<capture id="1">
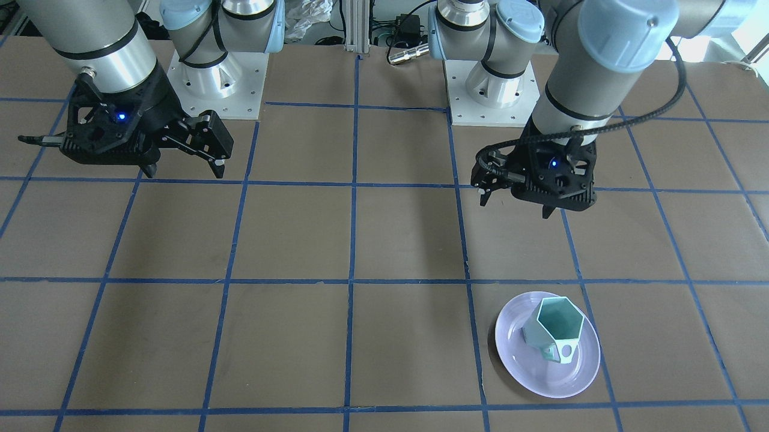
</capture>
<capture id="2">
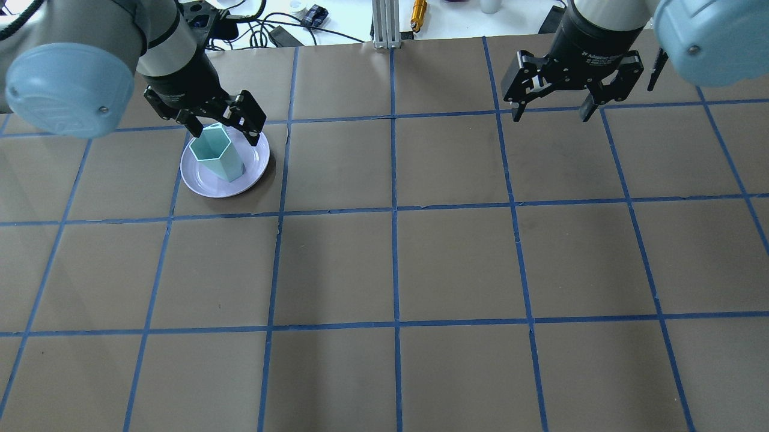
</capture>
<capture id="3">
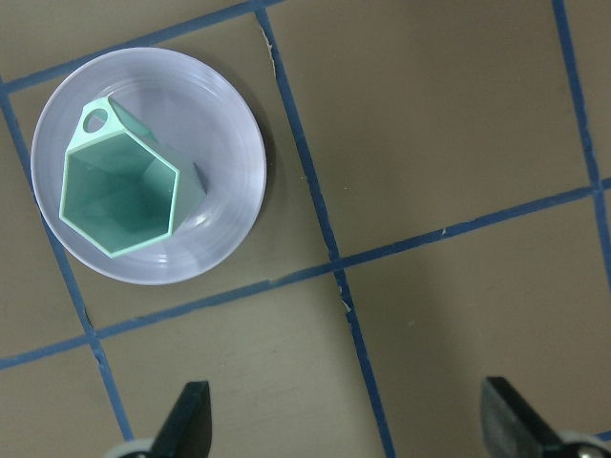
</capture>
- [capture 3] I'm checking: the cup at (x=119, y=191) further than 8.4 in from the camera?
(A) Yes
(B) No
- A
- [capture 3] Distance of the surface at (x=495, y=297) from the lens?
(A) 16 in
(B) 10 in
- A
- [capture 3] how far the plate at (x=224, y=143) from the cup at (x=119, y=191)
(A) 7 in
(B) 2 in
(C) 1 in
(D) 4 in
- D
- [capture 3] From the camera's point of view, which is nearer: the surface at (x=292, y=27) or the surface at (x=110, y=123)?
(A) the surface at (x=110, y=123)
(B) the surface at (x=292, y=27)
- A
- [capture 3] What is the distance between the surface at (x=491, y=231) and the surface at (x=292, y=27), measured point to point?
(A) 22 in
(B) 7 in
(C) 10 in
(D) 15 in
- C
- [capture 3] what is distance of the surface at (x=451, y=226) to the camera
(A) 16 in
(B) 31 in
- A
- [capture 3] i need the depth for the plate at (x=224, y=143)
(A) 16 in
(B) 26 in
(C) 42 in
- A
